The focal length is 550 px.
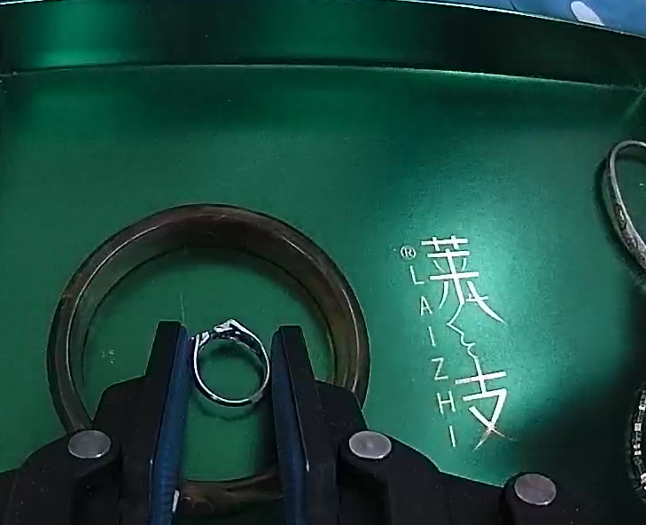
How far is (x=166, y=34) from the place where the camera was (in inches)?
6.47

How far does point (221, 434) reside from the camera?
0.404 feet

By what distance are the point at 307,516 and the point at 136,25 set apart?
15.4 cm

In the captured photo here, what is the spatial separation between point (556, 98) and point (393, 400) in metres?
0.147

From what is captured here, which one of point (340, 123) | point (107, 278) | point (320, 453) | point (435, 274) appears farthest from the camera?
point (340, 123)

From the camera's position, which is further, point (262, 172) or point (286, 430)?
point (262, 172)

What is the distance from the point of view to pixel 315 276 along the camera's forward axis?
139mm

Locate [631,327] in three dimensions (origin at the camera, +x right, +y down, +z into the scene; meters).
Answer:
(0.103, 0.024, 0.161)

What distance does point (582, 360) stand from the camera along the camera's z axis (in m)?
0.152

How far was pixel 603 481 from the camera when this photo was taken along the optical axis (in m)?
0.134

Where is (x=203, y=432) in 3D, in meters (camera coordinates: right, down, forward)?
(-0.027, 0.040, 0.122)

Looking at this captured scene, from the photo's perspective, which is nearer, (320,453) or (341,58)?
(320,453)

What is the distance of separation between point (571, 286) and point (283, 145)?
10.4 centimetres

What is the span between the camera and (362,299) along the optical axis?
0.488ft

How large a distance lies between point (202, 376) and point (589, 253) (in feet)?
0.431

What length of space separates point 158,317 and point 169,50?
0.094 metres

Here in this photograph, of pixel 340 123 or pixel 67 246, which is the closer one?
pixel 67 246

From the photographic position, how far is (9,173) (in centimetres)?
14.5

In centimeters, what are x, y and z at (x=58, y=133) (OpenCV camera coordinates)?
(-8.4, -4.0, 15.5)

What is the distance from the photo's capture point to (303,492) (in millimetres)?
79

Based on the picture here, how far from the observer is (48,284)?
0.132 metres

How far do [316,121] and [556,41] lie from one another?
110 millimetres

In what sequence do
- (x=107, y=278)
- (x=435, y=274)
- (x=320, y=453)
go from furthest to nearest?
(x=435, y=274) → (x=107, y=278) → (x=320, y=453)
